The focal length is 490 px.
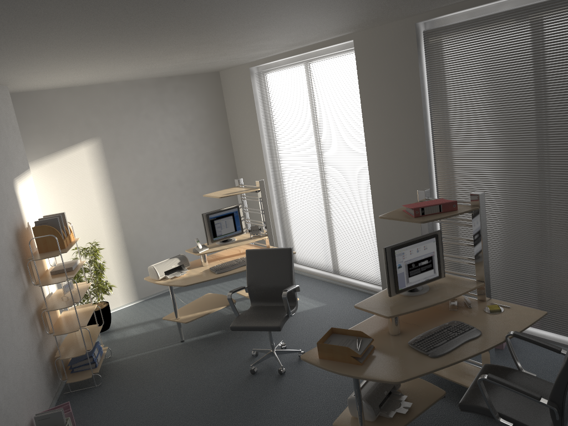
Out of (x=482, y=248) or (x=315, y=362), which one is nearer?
(x=315, y=362)

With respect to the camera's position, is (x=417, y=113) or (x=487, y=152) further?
(x=417, y=113)

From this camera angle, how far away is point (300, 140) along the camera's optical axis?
640 centimetres

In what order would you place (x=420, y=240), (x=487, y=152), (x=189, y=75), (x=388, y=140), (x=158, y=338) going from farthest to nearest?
1. (x=189, y=75)
2. (x=158, y=338)
3. (x=388, y=140)
4. (x=487, y=152)
5. (x=420, y=240)

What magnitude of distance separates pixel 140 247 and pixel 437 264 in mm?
4496

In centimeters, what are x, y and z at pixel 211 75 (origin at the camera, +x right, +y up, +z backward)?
(-108, 205, -732)

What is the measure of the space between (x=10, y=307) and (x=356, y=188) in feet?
12.3

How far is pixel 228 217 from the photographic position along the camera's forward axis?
582 centimetres

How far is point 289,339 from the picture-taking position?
5161mm

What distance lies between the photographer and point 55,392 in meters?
4.75

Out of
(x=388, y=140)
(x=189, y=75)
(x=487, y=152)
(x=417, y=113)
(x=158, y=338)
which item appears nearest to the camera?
(x=487, y=152)

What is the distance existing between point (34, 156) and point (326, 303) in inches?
156

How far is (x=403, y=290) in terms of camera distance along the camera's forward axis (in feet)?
11.7

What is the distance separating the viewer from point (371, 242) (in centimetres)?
584

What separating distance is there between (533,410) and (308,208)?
4.17 metres

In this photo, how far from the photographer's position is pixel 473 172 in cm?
454

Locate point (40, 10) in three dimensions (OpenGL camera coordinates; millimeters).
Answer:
(-1118, 932, -2261)

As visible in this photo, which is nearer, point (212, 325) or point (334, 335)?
point (334, 335)

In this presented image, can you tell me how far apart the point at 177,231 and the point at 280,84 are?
2574 mm

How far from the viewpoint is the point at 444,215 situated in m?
3.45

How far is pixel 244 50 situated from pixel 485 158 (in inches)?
104

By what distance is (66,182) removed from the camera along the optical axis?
6.23m

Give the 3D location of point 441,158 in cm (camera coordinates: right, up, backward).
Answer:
(153, 53, -478)
